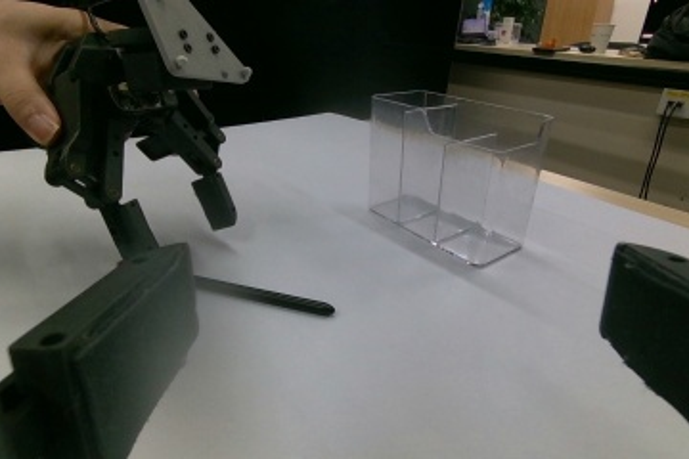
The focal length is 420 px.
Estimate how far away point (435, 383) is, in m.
0.198
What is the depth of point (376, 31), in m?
1.274
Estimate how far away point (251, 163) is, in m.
0.483
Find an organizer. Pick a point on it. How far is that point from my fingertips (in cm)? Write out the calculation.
Where the fingertips would meet: at (392, 253), depth ≈ 11.2 cm
Organizer: at (456, 148), depth ≈ 27.6 cm
Forward = object depth − fingertip depth = 27.6 − 11.2 = 16.4 cm
Right of the fingertips ≈ 5.6 cm
Down from the fingertips ≈ -6.0 cm
Distance = √(forward² + right² + down²) = √(16.4² + 5.6² + (-6.0)²) = 18.3 cm
